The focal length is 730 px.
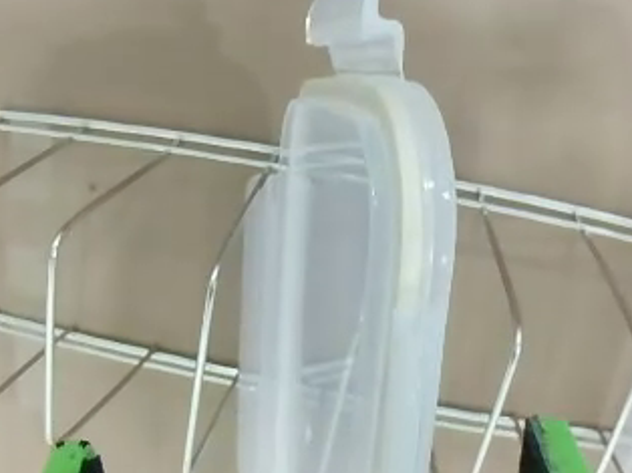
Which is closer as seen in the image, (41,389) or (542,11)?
(542,11)

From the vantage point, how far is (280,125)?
264 mm

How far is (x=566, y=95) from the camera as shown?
9.75 inches

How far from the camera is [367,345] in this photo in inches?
4.84

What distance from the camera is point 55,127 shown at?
0.272 metres

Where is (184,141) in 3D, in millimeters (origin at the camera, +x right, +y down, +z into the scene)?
(-49, -35, 269)

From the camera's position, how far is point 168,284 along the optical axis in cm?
28.7

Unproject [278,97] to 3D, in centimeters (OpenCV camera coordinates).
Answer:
(-1.3, -5.0, 26.0)

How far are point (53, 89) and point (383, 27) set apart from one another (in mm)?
165

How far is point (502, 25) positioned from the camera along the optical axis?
9.56 inches

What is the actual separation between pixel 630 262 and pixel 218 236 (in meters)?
0.158

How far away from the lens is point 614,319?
0.270m

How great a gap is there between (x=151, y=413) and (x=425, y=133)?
0.726 feet

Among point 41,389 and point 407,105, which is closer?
point 407,105

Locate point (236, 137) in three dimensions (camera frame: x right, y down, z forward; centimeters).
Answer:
(-2.9, -3.6, 26.7)

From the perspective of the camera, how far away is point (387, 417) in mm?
118

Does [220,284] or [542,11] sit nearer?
[542,11]

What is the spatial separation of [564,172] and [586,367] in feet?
0.263

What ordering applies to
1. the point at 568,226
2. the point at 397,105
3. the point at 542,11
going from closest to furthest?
the point at 397,105 → the point at 542,11 → the point at 568,226

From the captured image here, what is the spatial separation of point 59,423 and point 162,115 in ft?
0.492

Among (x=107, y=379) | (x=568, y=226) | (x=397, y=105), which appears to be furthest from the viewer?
(x=107, y=379)

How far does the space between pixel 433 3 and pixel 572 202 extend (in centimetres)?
8.8

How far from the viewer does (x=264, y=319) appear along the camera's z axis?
0.278m
